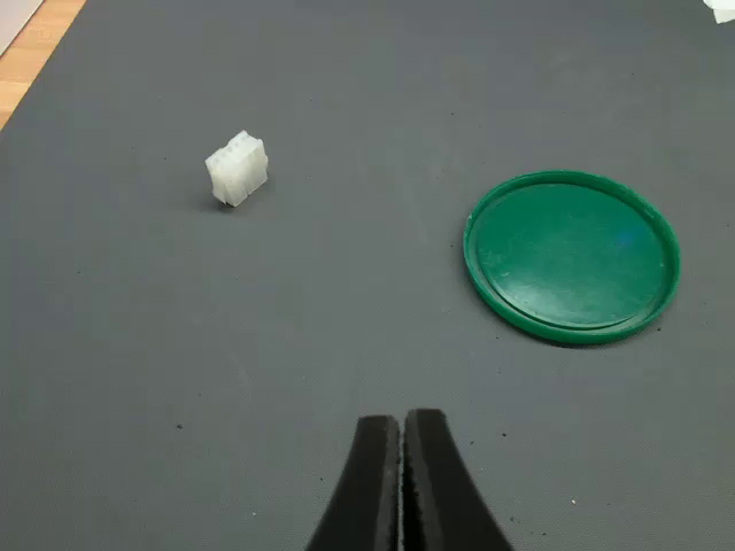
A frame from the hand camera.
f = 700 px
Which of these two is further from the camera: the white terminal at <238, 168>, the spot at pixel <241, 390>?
white terminal at <238, 168>
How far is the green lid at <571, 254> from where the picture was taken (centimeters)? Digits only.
29
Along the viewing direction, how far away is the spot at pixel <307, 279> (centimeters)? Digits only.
30
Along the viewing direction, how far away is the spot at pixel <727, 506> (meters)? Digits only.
0.23
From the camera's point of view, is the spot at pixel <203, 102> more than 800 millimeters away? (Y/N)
N
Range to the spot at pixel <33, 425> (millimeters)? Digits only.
264
